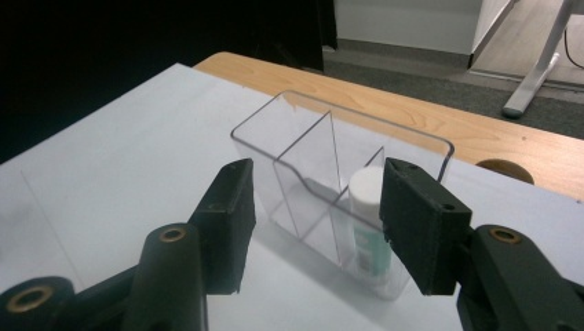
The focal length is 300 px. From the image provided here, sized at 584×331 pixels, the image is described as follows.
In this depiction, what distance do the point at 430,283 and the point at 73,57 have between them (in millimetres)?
1099

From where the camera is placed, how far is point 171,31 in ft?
3.551

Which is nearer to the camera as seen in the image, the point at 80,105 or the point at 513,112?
the point at 80,105

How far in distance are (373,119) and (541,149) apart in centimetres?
21.9

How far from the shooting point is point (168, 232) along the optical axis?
0.221 feet

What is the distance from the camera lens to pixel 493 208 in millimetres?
240

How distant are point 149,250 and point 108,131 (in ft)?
1.481

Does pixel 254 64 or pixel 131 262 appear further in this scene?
pixel 254 64

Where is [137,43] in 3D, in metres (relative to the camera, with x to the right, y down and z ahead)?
(-0.519, -0.408, 0.999)

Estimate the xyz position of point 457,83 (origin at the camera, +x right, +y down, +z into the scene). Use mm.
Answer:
(771, -378, 1380)

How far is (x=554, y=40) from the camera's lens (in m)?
1.144

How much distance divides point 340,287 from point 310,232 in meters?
0.046

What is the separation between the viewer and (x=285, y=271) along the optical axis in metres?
0.235

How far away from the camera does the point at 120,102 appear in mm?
492

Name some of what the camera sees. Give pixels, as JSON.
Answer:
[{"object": "clear divided organizer", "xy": [303, 145]}]

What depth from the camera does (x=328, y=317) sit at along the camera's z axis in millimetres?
205

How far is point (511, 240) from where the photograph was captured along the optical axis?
0.064 m

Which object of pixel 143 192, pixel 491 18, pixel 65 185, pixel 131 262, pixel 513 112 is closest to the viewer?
pixel 131 262
